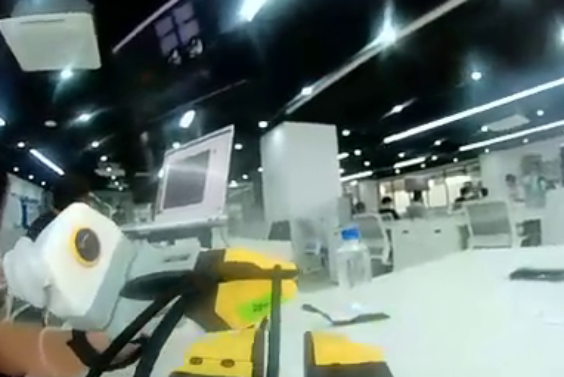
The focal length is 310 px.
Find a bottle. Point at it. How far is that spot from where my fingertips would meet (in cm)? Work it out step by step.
Where the fingertips would meet: at (321, 305), depth ~ 12.8 cm
Bottle: at (355, 265), depth ~ 53.2 cm
Ahead = object depth - fingertip depth = 53.2 - 12.8 = 40.4 cm
Right of the fingertips ~ 9.5 cm
Down from the fingertips ~ 9.8 cm
Distance = sqrt(ahead**2 + right**2 + down**2) = sqrt(40.4**2 + 9.5**2 + 9.8**2) = 42.6 cm
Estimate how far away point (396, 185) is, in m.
5.153
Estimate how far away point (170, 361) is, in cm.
31.5
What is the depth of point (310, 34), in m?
3.217
